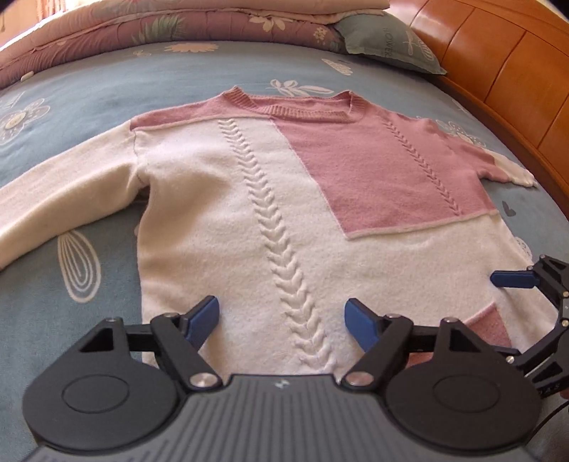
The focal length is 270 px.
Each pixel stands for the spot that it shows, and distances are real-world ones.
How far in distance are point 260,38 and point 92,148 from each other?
0.724 m

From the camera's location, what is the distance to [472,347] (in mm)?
70

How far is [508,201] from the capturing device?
13.18 inches

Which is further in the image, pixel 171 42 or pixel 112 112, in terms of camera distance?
pixel 171 42

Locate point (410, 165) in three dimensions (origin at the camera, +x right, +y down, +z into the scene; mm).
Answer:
(164, -94, 299)

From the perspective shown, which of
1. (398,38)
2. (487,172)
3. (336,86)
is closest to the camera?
(487,172)

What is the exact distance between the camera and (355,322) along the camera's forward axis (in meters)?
0.134

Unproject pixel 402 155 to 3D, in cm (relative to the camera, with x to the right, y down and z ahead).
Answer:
(16.0, -11.1, 31.1)

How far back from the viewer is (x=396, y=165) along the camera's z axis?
292 mm

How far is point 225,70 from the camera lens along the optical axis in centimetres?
42.9

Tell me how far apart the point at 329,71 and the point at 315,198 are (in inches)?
18.96

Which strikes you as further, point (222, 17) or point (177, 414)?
point (222, 17)

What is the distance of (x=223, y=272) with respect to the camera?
0.555 ft

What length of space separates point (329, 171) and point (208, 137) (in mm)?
134

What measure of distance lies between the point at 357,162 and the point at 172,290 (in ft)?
0.757

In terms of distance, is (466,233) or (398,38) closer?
(466,233)

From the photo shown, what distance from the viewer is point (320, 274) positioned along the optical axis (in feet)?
0.590

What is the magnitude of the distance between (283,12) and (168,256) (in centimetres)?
92.5

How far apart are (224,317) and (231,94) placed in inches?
11.92

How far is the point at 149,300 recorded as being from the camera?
0.144 m

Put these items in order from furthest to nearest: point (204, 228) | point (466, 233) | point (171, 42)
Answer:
point (171, 42) > point (466, 233) > point (204, 228)

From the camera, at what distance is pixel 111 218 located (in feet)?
0.595

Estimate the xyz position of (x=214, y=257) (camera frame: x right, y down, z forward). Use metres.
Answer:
(-0.045, 0.012, 0.175)
